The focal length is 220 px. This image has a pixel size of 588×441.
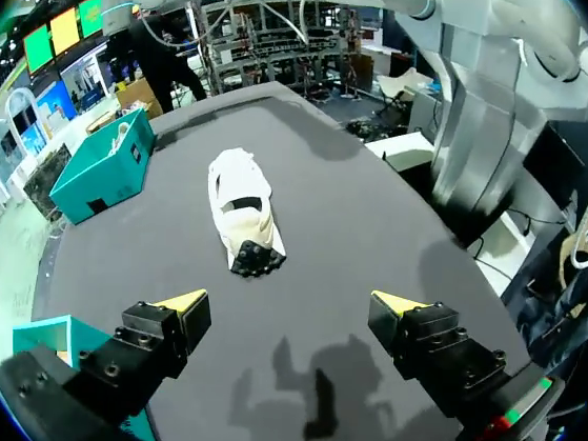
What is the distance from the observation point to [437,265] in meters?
0.319

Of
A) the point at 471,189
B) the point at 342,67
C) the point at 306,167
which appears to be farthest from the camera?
the point at 342,67

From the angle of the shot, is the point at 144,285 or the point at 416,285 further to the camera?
the point at 144,285

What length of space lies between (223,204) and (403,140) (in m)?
0.969

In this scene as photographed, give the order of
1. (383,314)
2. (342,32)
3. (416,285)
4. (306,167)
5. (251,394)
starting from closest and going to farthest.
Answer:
(383,314) < (251,394) < (416,285) < (306,167) < (342,32)

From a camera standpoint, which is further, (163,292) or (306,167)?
(306,167)

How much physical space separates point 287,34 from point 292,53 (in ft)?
0.845

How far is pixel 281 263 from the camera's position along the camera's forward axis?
0.351 metres

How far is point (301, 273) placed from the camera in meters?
0.339

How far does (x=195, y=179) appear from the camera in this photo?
1.657 feet

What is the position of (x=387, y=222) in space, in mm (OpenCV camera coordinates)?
(172, 4, 385)

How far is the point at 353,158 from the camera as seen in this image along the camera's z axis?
510mm

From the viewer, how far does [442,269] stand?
0.313 meters

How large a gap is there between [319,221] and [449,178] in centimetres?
51.9

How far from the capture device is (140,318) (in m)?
0.060

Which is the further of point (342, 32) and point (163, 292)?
point (342, 32)

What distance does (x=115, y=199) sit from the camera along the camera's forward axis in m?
0.464

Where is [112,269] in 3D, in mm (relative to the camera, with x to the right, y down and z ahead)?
(-390, 108, 350)

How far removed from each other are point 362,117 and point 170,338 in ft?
8.323

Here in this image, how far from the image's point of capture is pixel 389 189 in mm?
436

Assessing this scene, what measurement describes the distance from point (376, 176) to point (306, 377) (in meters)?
0.414

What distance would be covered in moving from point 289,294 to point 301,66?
2.732m

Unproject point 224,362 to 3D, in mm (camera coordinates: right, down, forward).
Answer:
(-98, 199, 255)
